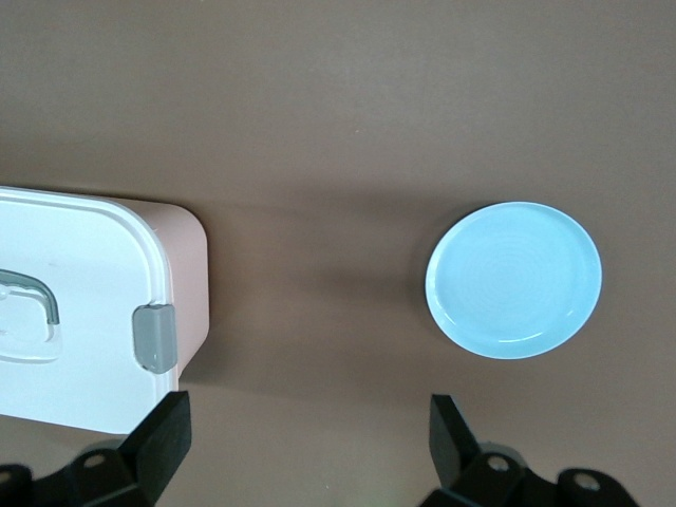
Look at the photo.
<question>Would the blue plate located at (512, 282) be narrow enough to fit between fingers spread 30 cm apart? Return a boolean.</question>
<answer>True</answer>
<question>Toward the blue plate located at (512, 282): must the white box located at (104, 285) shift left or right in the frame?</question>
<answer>Right.</answer>
